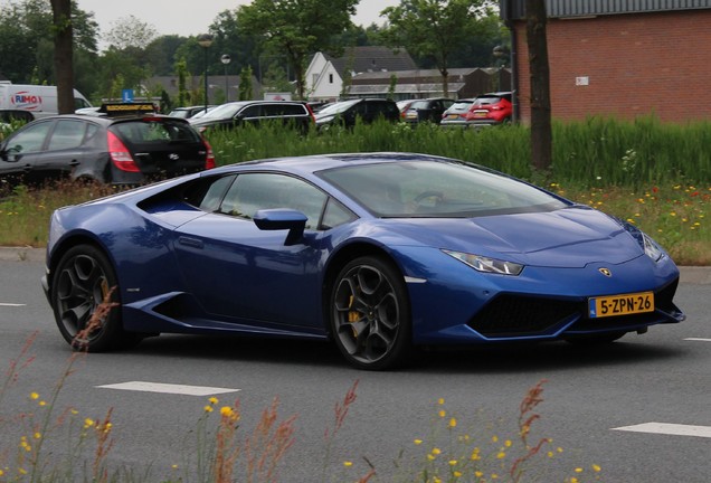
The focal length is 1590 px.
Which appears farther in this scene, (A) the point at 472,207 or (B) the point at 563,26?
(B) the point at 563,26

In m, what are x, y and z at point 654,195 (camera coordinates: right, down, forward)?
(3.48, -0.54, 18.48)

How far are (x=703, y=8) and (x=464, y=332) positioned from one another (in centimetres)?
3607

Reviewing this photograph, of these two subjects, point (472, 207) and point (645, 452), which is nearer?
point (645, 452)

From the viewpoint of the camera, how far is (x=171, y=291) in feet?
32.1

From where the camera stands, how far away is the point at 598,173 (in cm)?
2042

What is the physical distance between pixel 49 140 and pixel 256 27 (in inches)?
2292

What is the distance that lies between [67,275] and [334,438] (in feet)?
12.9

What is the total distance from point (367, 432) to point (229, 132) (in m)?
18.4

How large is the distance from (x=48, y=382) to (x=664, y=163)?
12.6 m

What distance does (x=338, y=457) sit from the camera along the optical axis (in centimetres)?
641

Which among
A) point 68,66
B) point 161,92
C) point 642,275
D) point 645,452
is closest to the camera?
point 645,452

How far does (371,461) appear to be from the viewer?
6320mm

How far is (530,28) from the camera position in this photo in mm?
19172

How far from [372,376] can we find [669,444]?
2.49m

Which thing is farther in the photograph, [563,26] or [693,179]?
[563,26]

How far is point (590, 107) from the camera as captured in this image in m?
44.3

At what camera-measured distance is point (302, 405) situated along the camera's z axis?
7812 mm

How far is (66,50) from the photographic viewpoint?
89.2 feet

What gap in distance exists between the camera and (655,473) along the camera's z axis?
5812 mm

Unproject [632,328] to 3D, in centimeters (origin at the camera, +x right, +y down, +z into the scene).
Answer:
(148, 46, 850)

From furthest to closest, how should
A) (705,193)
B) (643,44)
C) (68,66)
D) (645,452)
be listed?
1. (643,44)
2. (68,66)
3. (705,193)
4. (645,452)

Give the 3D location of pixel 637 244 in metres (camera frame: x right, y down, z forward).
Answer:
(1.57, 0.02, 8.83)
